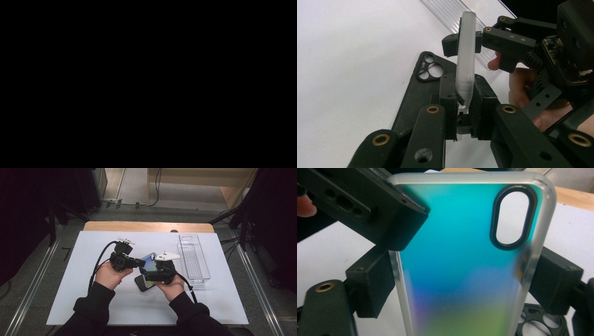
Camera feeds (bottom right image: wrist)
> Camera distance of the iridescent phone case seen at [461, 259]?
The distance from the camera to the iridescent phone case seen at [461, 259] comes out to 80mm.
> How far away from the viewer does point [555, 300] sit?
From the lens, point [555, 300] is about 72mm away.
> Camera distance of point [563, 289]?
From where the picture was taken, point [563, 289] is about 69mm away.
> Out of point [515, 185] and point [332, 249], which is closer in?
For point [515, 185] versus point [332, 249], closer to the camera is point [515, 185].
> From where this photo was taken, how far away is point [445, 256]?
The distance from the camera to point [445, 256] comes out to 80mm.
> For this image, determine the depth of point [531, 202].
In this image, the depth of point [531, 202] is roughly 67mm.
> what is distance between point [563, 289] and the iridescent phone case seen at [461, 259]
Straight-line distance, point [563, 289] to the iridescent phone case seen at [461, 259]: 49mm.
